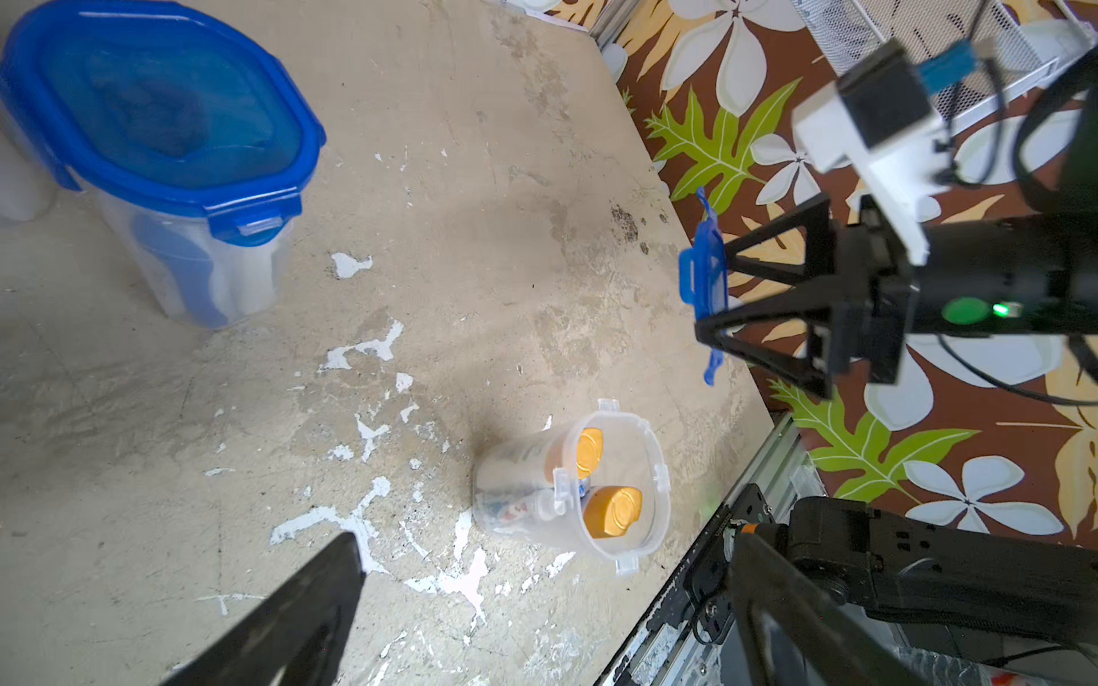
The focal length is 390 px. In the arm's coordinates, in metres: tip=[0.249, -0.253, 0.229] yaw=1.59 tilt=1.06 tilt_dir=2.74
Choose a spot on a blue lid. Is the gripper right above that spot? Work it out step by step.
Blue lid: pixel (146, 98)
Going straight down, the gripper lands at: (354, 546)
Gap right in the image ≈ -0.127 m
Gap up in the image ≈ 0.136 m
Image right, in the arm's axes = (cos(yaw), sin(yaw)) = (cos(1.59), sin(1.59)) = (-0.019, 1.000)
Image up, in the arm's axes = (-sin(yaw), cos(yaw)) = (-1.000, -0.019)
Move = gap right · image right + gap up · image up = -0.127 · (-0.019, 1.000) + 0.136 · (-1.000, -0.019) = (-0.134, -0.130) m
New position = tip + move = (0.249, -0.253) + (-0.134, -0.130) = (0.115, -0.383) m
Length of the move = √((-0.134)² + (-0.130)²) = 0.187 m
Lined up (within 0.02 m)? 0.187 ≥ 0.02, so no
